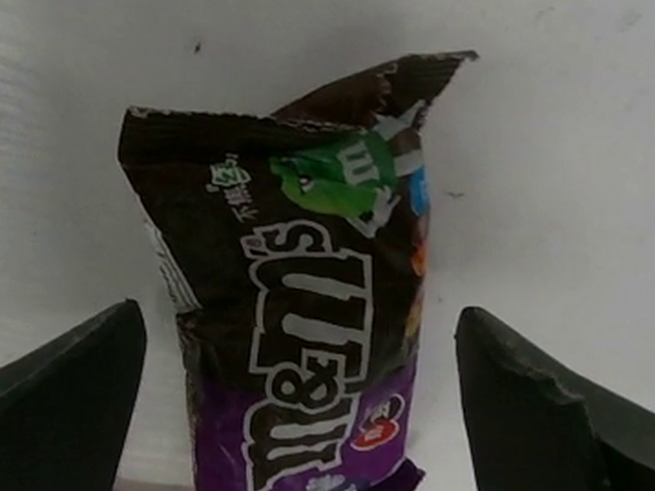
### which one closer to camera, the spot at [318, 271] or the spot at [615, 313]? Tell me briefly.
The spot at [318, 271] is nearer.

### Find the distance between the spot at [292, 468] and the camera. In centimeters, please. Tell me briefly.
Its depth is about 15.2 centimeters.

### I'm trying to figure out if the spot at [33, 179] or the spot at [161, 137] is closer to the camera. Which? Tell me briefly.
That would be the spot at [161, 137].

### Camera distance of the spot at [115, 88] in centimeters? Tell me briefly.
Depth: 12.9 centimeters.

